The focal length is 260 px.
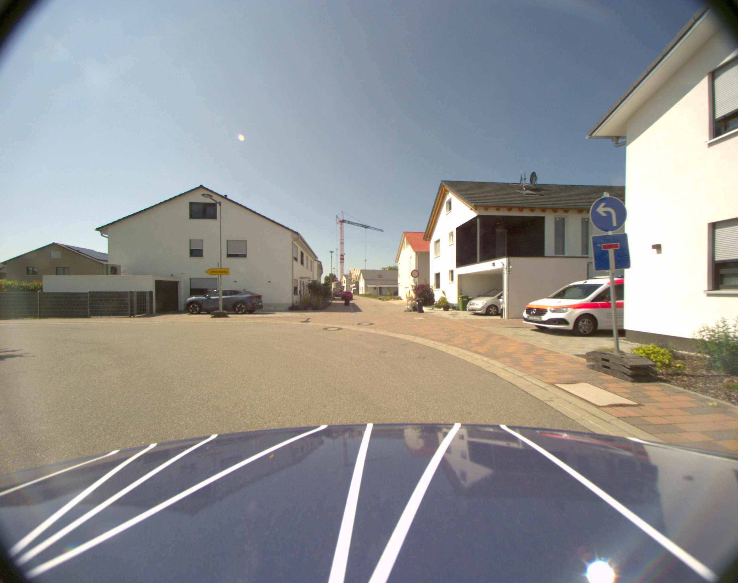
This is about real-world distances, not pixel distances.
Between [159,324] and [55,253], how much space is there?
51.8 meters

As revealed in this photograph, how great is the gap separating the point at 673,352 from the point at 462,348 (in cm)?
398

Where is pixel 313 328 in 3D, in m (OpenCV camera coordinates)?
(-2.48, 1.49, 11.27)

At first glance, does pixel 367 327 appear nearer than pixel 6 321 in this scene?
Yes

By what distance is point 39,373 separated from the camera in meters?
5.63

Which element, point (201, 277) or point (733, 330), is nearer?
point (733, 330)

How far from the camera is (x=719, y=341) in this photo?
4.97 meters

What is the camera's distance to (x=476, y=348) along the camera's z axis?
7080 millimetres

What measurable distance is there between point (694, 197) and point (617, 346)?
368 centimetres

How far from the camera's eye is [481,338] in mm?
8125

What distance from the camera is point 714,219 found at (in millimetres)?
5043

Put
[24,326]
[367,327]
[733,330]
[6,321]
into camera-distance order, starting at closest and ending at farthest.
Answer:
[733,330]
[367,327]
[24,326]
[6,321]

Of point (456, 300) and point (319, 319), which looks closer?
point (319, 319)

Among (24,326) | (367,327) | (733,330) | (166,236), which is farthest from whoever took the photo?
(166,236)

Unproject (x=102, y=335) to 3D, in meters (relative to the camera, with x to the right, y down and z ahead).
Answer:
(-10.36, 1.58, 10.01)

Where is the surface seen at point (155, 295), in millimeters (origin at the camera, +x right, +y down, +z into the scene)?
(-13807, 38, 16678)

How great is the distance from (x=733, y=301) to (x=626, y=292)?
193 cm

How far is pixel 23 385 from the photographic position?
16.3ft

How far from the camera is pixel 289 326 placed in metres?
11.8

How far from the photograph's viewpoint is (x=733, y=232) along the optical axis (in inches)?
192

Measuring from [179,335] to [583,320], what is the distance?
13.8 metres

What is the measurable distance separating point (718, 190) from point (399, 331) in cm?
834

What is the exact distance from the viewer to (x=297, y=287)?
2257 cm
